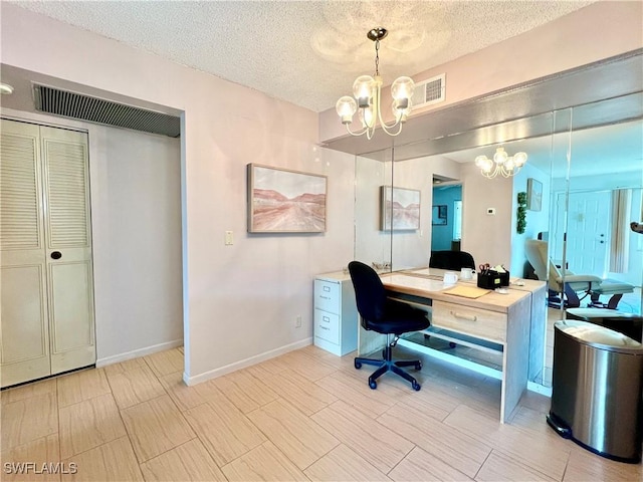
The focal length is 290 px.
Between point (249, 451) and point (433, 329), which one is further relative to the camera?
point (433, 329)

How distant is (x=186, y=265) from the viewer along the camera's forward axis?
234 cm

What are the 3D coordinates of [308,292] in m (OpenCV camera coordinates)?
(-0.14, 0.56, 3.19)

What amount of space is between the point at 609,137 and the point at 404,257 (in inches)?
75.6

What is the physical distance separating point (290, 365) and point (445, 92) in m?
2.61

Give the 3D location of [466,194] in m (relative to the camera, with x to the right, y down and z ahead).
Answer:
(1.40, -0.45, 2.82)

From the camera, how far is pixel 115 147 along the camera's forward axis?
8.80 ft

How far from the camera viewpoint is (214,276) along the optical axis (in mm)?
2469

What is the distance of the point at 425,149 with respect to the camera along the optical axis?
3021mm

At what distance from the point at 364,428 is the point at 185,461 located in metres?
1.06

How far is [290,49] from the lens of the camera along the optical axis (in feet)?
6.53

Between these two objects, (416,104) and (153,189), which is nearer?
(416,104)

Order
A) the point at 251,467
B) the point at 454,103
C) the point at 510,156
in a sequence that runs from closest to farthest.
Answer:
the point at 251,467, the point at 454,103, the point at 510,156

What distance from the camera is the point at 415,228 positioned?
10.6 ft

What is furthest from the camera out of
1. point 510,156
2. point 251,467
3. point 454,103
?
point 510,156

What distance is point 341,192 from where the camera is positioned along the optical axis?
3.45 meters

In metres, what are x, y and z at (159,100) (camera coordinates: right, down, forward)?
(-1.19, -1.03, 2.14)

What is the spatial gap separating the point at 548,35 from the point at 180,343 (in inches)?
156

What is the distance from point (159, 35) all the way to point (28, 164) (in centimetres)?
153

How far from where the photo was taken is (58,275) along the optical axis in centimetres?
249

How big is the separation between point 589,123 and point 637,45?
0.92m

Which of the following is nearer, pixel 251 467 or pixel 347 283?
pixel 251 467

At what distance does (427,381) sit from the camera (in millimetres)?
2459
